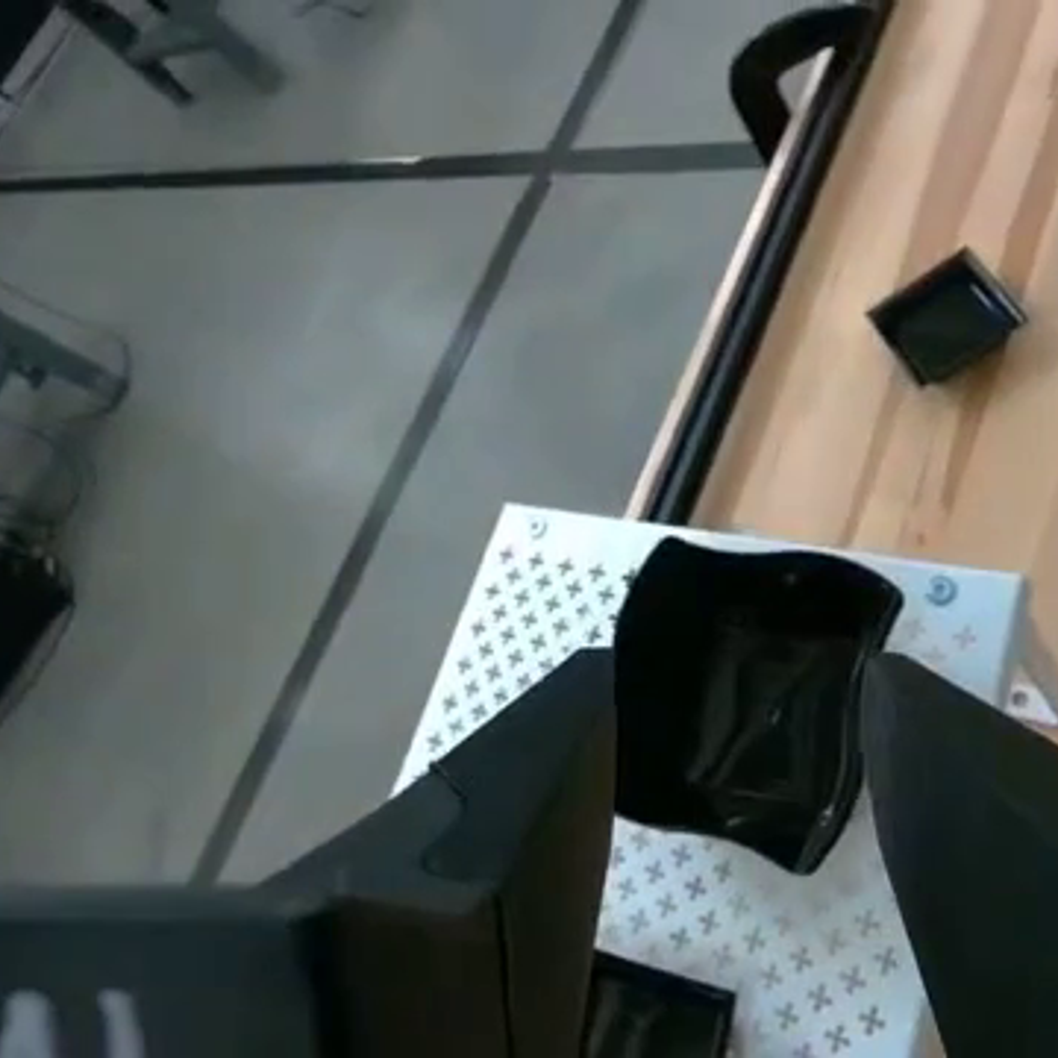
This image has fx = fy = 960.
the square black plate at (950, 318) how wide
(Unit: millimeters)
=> 60
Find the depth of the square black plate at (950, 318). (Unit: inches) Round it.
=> 19
